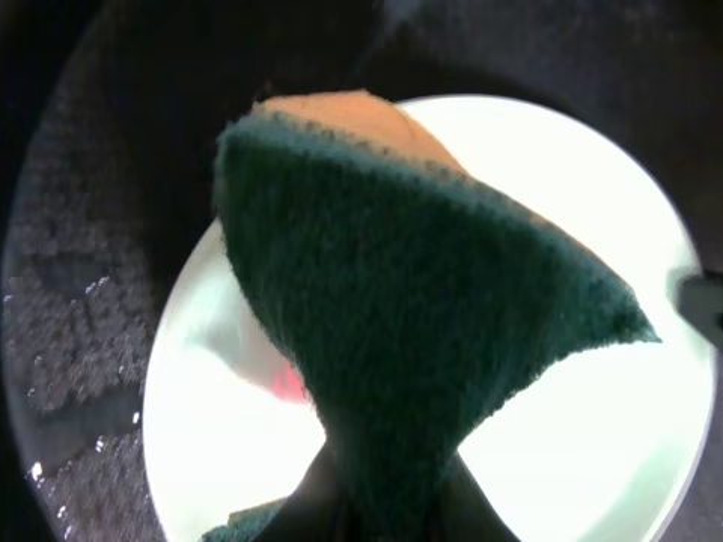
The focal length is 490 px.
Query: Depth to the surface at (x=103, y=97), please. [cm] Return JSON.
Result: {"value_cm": 13.9}
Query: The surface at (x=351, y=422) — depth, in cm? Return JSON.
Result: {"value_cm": 7.1}
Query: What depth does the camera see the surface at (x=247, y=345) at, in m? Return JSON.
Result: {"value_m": 0.148}
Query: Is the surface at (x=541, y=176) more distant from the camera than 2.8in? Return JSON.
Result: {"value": true}
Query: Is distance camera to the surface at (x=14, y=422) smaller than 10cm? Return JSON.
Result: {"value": false}
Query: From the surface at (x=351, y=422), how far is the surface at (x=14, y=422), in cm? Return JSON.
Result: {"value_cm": 12.6}
